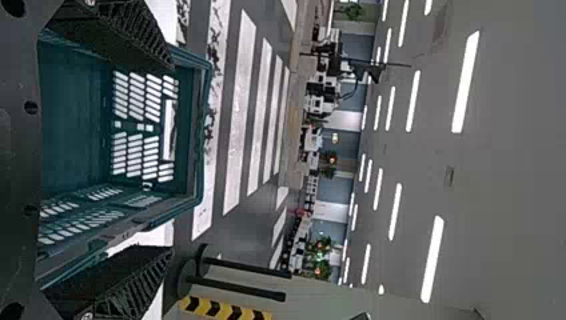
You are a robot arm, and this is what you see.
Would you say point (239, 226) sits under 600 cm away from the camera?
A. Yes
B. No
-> A.
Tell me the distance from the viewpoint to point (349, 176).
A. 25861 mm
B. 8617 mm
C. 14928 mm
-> C.
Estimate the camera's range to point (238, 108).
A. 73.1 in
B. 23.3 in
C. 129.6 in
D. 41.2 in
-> C.
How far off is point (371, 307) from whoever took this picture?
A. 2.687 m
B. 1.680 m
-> A.
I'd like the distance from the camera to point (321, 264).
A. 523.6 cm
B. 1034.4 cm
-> B.
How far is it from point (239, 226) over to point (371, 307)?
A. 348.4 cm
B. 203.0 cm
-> B.
